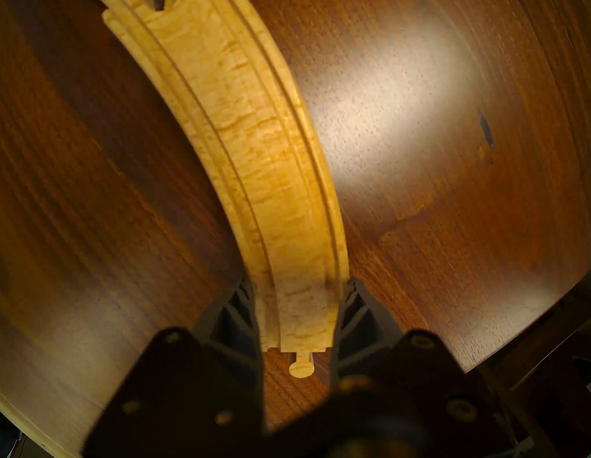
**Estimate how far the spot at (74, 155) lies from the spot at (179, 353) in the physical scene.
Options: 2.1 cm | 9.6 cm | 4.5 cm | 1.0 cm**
9.6 cm

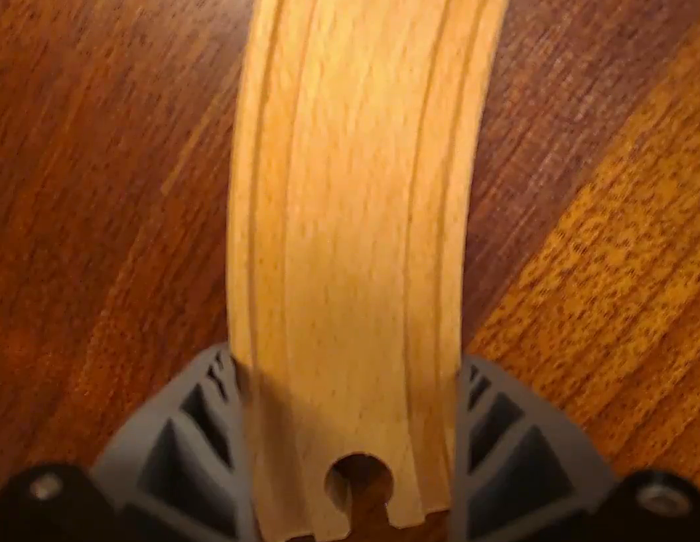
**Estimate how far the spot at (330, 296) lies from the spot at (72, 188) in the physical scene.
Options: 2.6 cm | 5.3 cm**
5.3 cm

